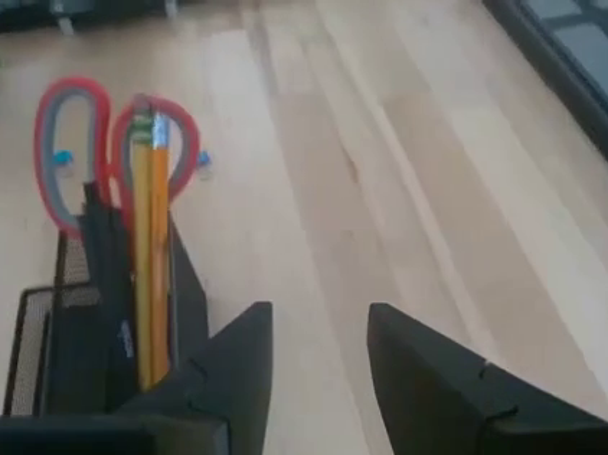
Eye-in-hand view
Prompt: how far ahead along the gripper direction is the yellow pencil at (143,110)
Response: About 114 millimeters along the axis.

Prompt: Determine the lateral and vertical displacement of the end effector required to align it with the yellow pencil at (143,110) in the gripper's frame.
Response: Move 67 millimeters left and 44 millimeters up.

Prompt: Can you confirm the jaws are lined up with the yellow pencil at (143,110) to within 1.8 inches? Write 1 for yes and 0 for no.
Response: 0

